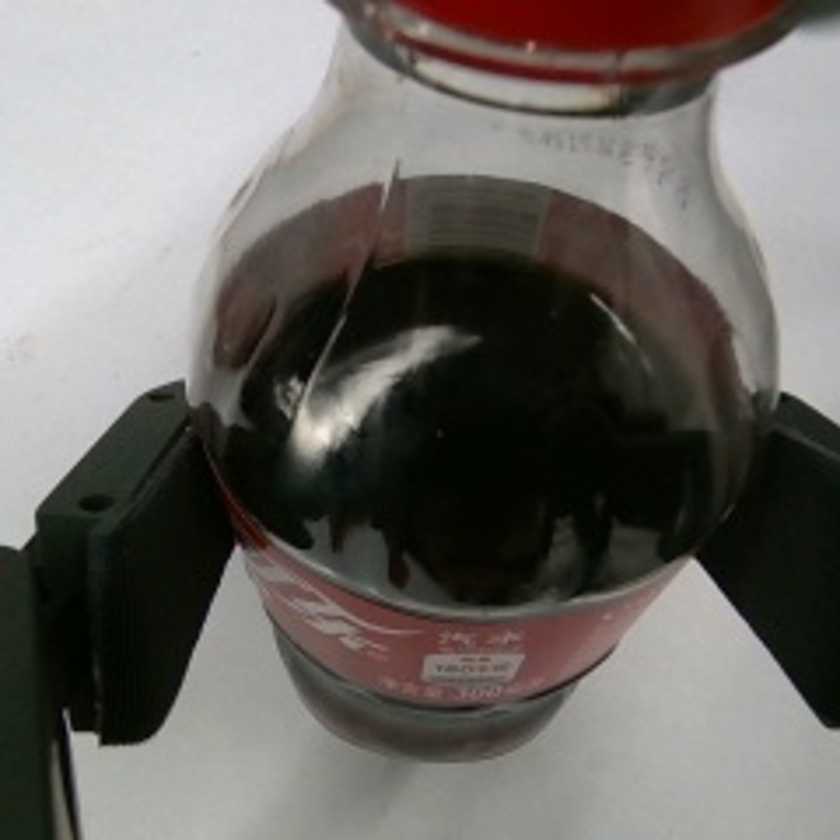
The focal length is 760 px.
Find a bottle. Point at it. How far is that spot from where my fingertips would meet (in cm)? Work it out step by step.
Where the fingertips would meet: pixel (474, 434), depth: about 11.2 cm
Bottle: pixel (484, 369), depth: about 6.7 cm
Forward = object depth - fingertip depth = 6.7 - 11.2 = -4.5 cm
Right of the fingertips: about -0.3 cm
Down from the fingertips: about -0.6 cm
Straight-line distance = sqrt(forward^2 + right^2 + down^2) = sqrt((-4.5)^2 + (-0.3)^2 + (-0.6)^2) = 4.5 cm
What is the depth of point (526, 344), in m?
0.067
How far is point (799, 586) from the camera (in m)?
0.088
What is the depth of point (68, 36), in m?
0.329
